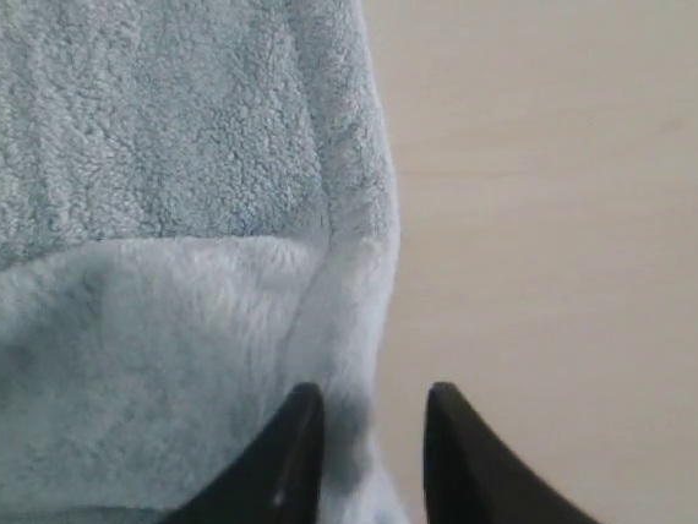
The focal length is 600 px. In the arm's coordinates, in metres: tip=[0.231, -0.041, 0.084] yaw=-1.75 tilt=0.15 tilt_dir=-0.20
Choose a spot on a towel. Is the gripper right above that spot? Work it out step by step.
Towel: pixel (194, 223)
Where the gripper would land: (372, 312)
Offset right in the image ≈ -0.052 m
Offset up in the image ≈ 0.033 m
Image right, in the arm's axes = (cos(yaw), sin(yaw)) = (cos(-1.75), sin(-1.75)) = (-0.178, -0.984)
Image up, in the arm's axes = (-sin(yaw), cos(yaw)) = (0.984, -0.178)
Move = offset right × image right + offset up × image up = -0.052 × (-0.178, -0.984) + 0.033 × (0.984, -0.178) = (0.042, 0.045) m
New position = tip + move = (0.231, -0.041) + (0.042, 0.045) = (0.273, 0.004) m
Length of the move = √(0.042² + 0.045²) = 0.062 m
Lined up (within 0.02 m)? 0.062 ≥ 0.02, so no
